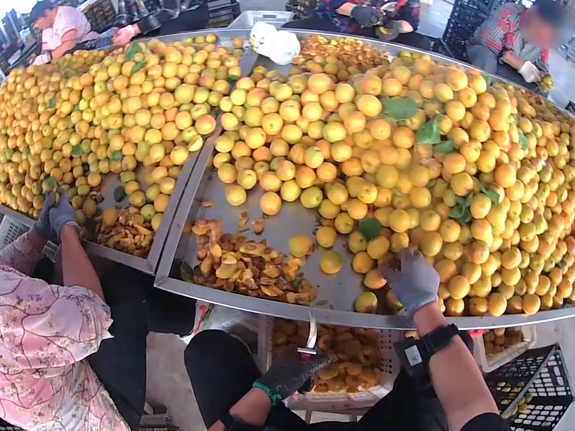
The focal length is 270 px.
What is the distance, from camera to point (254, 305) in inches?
18.32

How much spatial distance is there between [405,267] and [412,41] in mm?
1050

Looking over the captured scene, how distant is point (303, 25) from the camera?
0.998 meters

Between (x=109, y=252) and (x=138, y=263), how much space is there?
82 millimetres

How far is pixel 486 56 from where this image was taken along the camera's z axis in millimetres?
979

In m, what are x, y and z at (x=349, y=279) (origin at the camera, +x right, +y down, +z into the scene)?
(0.125, 0.132, 0.535)

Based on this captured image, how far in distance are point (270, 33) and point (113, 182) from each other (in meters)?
0.701

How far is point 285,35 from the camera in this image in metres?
0.809

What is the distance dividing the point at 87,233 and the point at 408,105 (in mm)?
818

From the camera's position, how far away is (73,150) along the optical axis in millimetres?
651

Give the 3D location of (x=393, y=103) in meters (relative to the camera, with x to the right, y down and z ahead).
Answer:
(0.227, -0.240, 0.518)

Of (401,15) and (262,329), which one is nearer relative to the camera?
(262,329)

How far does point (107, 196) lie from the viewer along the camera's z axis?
629 millimetres

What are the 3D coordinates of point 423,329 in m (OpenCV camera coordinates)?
(0.213, 0.184, 0.366)

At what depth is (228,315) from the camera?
83.5 cm

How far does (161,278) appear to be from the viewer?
487 millimetres

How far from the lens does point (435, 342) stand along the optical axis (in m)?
0.338

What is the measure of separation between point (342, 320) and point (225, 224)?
0.332 m

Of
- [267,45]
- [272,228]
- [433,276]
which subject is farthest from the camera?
[267,45]

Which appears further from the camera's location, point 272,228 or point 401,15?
point 401,15

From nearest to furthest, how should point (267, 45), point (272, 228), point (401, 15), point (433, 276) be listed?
point (433, 276) → point (272, 228) → point (267, 45) → point (401, 15)

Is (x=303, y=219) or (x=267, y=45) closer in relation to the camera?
(x=303, y=219)

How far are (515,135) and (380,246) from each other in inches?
18.58
